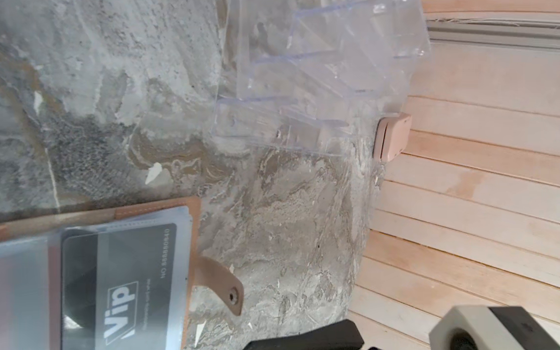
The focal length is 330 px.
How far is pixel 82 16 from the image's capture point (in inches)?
5.57

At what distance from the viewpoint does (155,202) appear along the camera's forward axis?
0.613 ft

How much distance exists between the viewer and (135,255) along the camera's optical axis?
0.18 metres

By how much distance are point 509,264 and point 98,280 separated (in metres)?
0.77

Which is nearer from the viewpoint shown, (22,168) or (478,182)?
(22,168)

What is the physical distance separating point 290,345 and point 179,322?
7.8 cm

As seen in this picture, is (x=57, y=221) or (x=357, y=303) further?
(x=357, y=303)

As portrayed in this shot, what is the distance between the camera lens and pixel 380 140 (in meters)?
0.56

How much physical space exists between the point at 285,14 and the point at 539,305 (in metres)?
0.74

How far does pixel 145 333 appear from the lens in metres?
0.19

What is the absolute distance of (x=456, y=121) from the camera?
0.73 metres

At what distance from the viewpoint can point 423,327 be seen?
72.1cm

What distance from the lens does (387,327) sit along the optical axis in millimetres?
757

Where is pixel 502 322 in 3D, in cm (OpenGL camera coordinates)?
(10.0, -6.2, -13.8)

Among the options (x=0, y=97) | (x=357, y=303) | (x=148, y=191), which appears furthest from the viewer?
(x=357, y=303)

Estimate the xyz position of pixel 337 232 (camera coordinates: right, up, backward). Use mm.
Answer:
(89, -85, -499)

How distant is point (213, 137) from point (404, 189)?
0.65m

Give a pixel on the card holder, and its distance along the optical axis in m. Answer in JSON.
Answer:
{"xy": [160, 208], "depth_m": 0.192}
